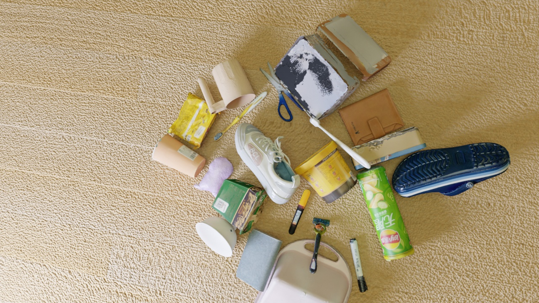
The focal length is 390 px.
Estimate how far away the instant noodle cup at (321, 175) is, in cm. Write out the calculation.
Edges: (312, 154), (343, 194)
Physical span: about 12.3 cm
Apparent span = sqrt((343 - 312)^2 + (194 - 154)^2) = 51 px
Distance = focal length * physical span / apparent span = 390 * 12.3 / 51 = 94.1 cm
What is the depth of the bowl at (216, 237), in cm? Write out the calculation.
Edges: (197, 234), (236, 234)
Physical span: about 9.9 cm
Apparent span = 236 - 197 = 39 px
Distance = focal length * physical span / apparent span = 390 * 9.9 / 39 = 99.0 cm
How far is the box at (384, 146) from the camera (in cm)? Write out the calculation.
Edges: (351, 160), (421, 137)
Physical span: about 17.6 cm
Apparent span = sqrt((421 - 351)^2 + (160 - 137)^2) = 74 px
Distance = focal length * physical span / apparent span = 390 * 17.6 / 74 = 92.8 cm
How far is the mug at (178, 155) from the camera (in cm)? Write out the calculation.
Edges: (156, 144), (200, 172)
Physical span: about 13.7 cm
Apparent span = sqrt((200 - 156)^2 + (172 - 144)^2) = 52 px
Distance = focal length * physical span / apparent span = 390 * 13.7 / 52 = 102.8 cm
